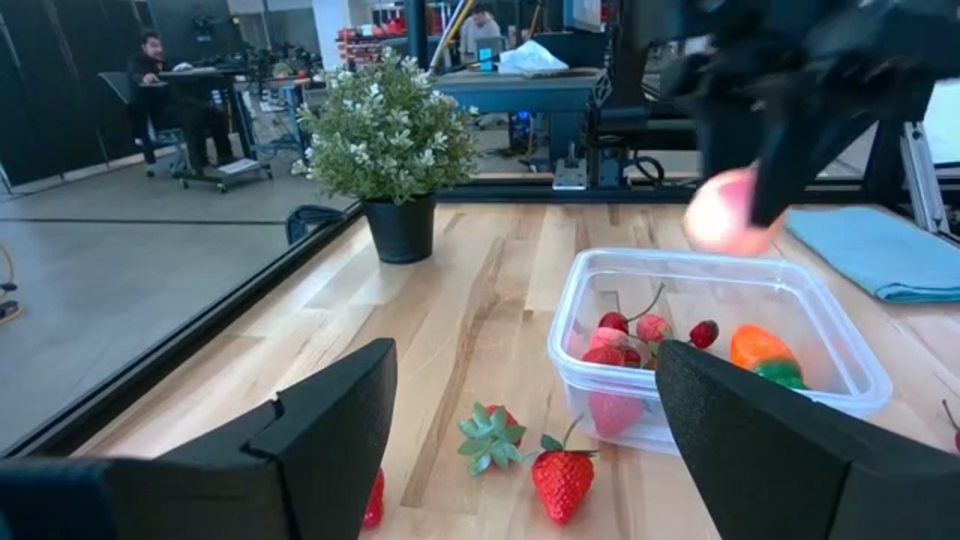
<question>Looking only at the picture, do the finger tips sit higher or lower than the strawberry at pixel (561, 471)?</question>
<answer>Higher.</answer>
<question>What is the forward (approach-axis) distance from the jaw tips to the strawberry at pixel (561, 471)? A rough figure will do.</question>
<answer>Around 0.11 meters.</answer>
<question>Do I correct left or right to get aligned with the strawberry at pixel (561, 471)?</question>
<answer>Right.</answer>
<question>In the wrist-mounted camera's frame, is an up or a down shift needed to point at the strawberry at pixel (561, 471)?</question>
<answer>Down.</answer>
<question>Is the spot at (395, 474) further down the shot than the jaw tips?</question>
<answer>Yes.</answer>
